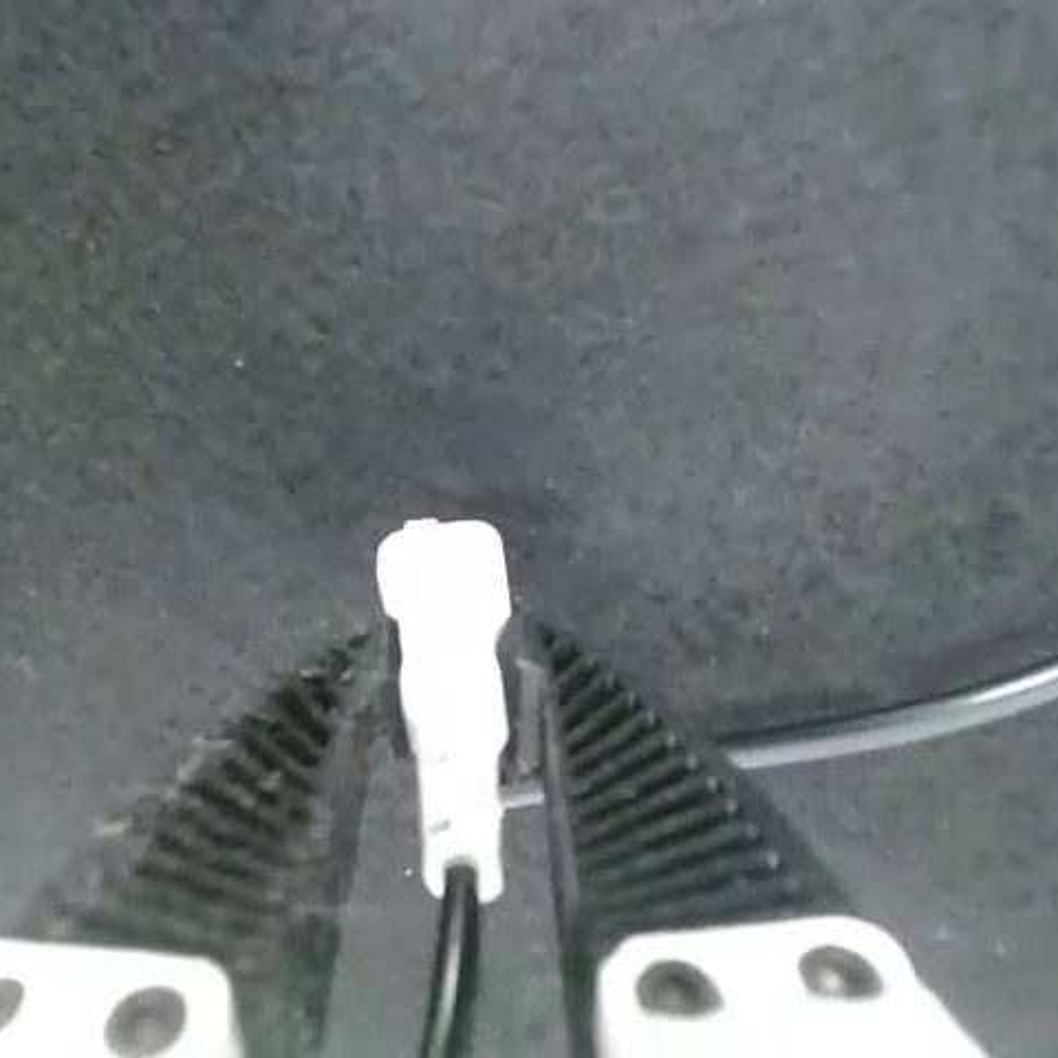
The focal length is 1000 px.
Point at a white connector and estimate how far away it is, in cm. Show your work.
Position in the image: (444, 589)
Edge pixels: (404, 717), (506, 702)
Size in pixels = √((506 - 404)² + (717 - 702)²) = 103 px
True size ≈ 1.3 cm
Distance from the camera = focal length · true size / size in pixels = 1000 · 1.3 / 103 = 12.6 cm
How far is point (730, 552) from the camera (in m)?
0.125
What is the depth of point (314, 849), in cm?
9.1
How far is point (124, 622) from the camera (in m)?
0.140
